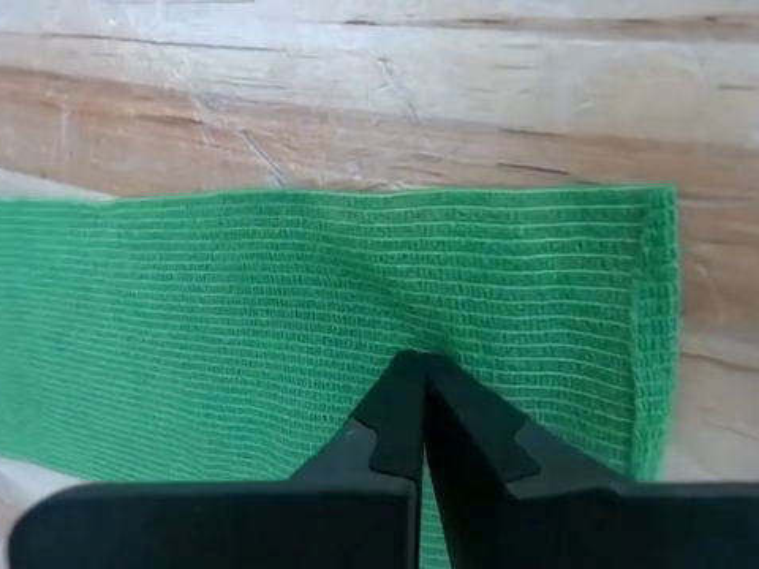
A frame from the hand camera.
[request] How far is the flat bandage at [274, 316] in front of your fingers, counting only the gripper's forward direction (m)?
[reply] To be level with the flat bandage at [274, 316], the gripper must still advance 0.008 m.
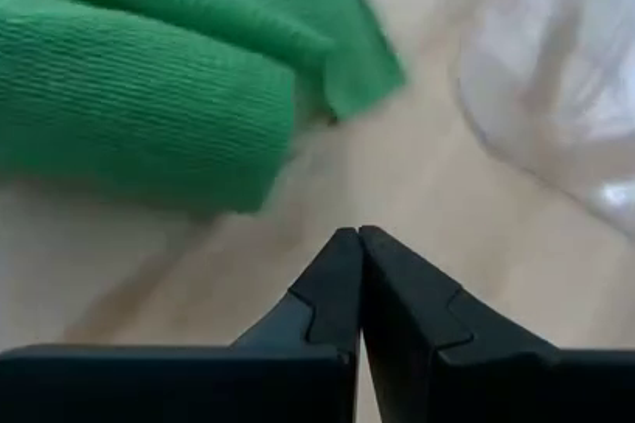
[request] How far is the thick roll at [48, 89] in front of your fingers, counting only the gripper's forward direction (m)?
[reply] To be level with the thick roll at [48, 89], the gripper must still advance 0.012 m.
